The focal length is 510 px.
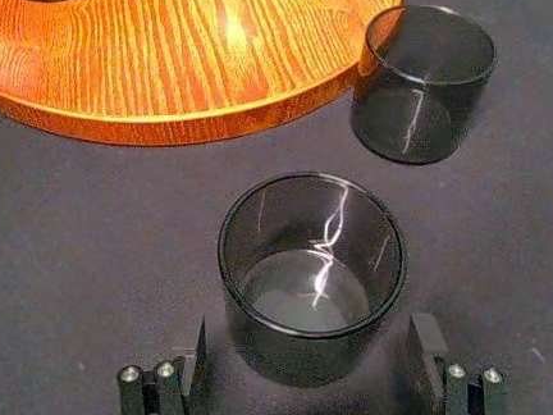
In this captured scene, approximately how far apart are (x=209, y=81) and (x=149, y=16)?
81 mm

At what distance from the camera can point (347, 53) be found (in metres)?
0.318

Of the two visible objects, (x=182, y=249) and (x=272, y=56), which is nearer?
(x=182, y=249)

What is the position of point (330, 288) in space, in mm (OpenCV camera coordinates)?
(24, 35, 223)

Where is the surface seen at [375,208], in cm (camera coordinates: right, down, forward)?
(3.8, 0.0, 19.4)

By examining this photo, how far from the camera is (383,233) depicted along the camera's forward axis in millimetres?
195

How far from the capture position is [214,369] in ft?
0.678

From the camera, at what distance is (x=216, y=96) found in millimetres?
293

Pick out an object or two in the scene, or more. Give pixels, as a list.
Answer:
- glass (314,270)

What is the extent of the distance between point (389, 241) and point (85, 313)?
132mm

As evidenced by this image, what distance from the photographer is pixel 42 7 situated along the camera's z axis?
0.340 meters

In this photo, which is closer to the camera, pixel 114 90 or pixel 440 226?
pixel 440 226

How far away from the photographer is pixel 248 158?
270mm

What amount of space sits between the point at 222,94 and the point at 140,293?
129mm

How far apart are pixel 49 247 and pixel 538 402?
220 mm

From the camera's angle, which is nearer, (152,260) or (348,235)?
(348,235)

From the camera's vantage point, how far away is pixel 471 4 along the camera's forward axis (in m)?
0.361

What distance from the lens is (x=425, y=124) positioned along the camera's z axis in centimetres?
24.4
